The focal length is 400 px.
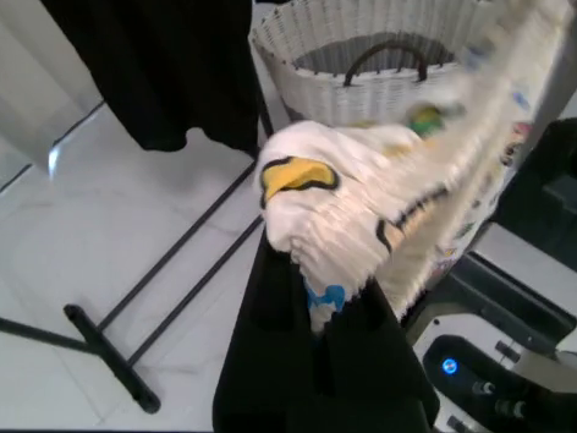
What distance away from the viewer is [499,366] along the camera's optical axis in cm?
47.1

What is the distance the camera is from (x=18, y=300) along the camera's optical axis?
113.6cm

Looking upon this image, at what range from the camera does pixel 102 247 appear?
118.7 centimetres

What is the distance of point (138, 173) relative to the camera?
4.238 feet

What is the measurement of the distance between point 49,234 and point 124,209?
0.838 ft

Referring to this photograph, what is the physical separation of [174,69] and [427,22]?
605mm

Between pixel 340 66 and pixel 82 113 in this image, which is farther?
pixel 82 113

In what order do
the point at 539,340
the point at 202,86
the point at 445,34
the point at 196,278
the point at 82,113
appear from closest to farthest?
the point at 539,340, the point at 202,86, the point at 445,34, the point at 196,278, the point at 82,113

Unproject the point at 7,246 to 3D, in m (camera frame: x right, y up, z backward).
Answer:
(-0.907, -0.097, -1.227)

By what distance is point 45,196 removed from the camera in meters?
1.296

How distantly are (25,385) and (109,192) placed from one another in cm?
60.2

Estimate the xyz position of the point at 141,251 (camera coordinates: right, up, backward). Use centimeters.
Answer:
(-44.0, -10.4, -116.5)

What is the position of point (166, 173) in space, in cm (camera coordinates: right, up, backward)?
(-39.8, 14.2, -127.9)

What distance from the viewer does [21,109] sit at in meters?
1.166

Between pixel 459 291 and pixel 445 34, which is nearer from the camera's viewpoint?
pixel 459 291

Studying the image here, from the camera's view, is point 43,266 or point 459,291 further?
point 43,266

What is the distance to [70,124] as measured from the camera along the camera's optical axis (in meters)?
1.315

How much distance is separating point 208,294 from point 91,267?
1.281 feet

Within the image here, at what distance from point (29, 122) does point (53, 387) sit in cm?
80.1

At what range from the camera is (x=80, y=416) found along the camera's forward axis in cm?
95.7

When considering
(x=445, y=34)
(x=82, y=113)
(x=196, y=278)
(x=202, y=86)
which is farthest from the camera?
(x=82, y=113)

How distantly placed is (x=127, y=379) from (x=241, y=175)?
0.651 metres

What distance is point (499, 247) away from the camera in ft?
1.679
